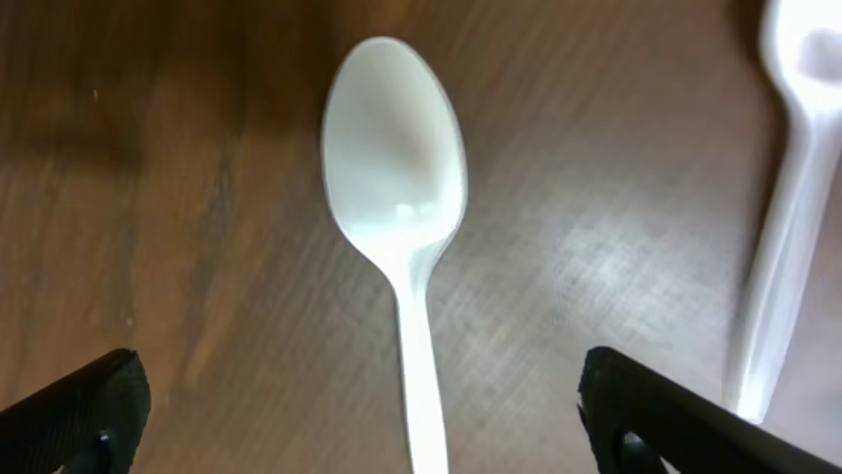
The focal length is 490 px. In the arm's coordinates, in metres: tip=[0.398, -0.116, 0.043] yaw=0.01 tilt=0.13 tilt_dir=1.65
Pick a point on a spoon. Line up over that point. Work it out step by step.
Spoon: pixel (394, 163)
Where the gripper would land: (356, 273)
Gap right in the picture ~ 0.010 m
Gap up in the picture ~ 0.034 m
Picture right, in the arm's axes = (cos(yaw), sin(yaw)) = (cos(0.01), sin(0.01)) = (1.000, 0.010)
Picture up, in the arm's axes = (-sin(yaw), cos(yaw)) = (-0.010, 1.000)
Move = gap right * picture right + gap up * picture up = 0.010 * (1.000, 0.010) + 0.034 * (-0.010, 1.000) = (0.010, 0.034) m
New position = tip + move = (0.398, -0.116) + (0.010, 0.034) = (0.408, -0.082) m
Length of the move = sqrt(0.010**2 + 0.034**2) = 0.035 m
Already lined up (within 0.02 m)? 0.035 >= 0.02, so no
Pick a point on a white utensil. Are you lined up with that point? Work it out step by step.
White utensil: pixel (803, 17)
Where the gripper would land: (356, 273)
Gap right in the picture ~ 0.107 m
Gap up in the picture ~ 0.071 m
Picture right, in the arm's axes = (cos(yaw), sin(yaw)) = (cos(0.01), sin(0.01)) = (1.000, 0.010)
Picture up, in the arm's axes = (-sin(yaw), cos(yaw)) = (-0.010, 1.000)
Move = gap right * picture right + gap up * picture up = 0.107 * (1.000, 0.010) + 0.071 * (-0.010, 1.000) = (0.106, 0.072) m
New position = tip + move = (0.398, -0.116) + (0.106, 0.072) = (0.504, -0.044) m
Length of the move = sqrt(0.106**2 + 0.072**2) = 0.128 m
Lined up (within 0.02 m)? 0.128 >= 0.02, so no
